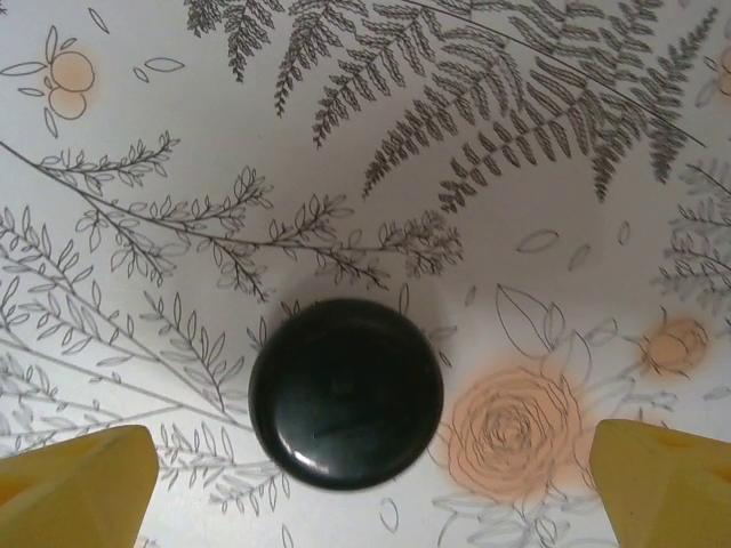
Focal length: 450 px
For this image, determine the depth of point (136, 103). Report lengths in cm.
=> 11.2 cm
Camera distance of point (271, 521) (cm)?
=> 12.8 cm
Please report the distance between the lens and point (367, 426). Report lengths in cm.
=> 11.0 cm
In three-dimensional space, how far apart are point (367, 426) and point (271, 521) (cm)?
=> 4.8 cm
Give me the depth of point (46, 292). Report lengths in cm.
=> 11.5 cm
